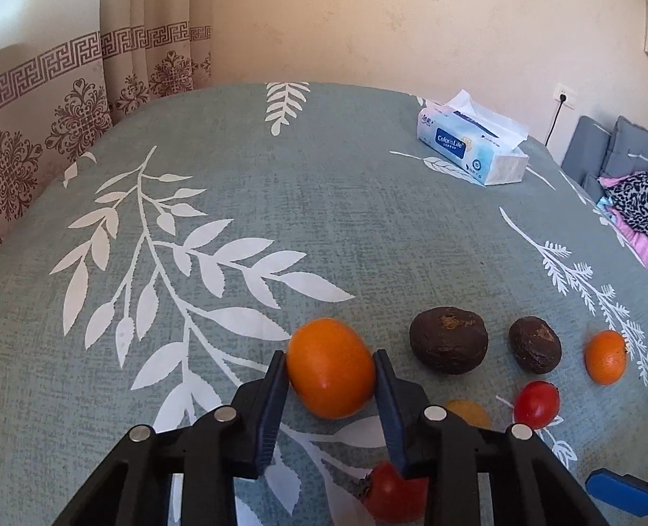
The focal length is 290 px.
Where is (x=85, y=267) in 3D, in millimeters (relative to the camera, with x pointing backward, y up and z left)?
(-151, 0, 163)

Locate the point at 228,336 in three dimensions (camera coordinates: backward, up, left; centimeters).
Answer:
(-14.1, -3.7, 4.9)

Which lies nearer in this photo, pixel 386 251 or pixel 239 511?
pixel 239 511

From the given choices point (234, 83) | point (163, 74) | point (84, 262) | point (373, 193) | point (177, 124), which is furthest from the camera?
point (234, 83)

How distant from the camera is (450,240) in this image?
0.695 feet

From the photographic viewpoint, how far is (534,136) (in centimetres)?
105.5

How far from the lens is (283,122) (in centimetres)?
32.9

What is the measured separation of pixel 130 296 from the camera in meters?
0.148

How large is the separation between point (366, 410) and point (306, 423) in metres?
0.029

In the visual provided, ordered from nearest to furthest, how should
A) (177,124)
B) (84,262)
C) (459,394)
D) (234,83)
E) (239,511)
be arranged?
(239,511), (459,394), (84,262), (177,124), (234,83)

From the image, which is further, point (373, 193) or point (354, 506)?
point (373, 193)

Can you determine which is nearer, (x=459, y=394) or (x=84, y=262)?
(x=459, y=394)

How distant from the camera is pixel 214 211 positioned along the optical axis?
0.205 m

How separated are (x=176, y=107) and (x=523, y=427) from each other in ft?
1.602

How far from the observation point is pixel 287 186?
23.4 centimetres

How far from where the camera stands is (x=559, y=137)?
104.2 centimetres

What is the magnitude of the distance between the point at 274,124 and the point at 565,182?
474 millimetres

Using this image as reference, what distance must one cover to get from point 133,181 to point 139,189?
0.021 meters

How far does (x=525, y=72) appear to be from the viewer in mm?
837

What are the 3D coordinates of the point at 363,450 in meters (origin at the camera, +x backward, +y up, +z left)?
(-0.108, -0.082, -0.017)

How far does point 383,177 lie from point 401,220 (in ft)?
0.199

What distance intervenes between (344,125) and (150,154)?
231 mm

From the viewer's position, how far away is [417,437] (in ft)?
0.226
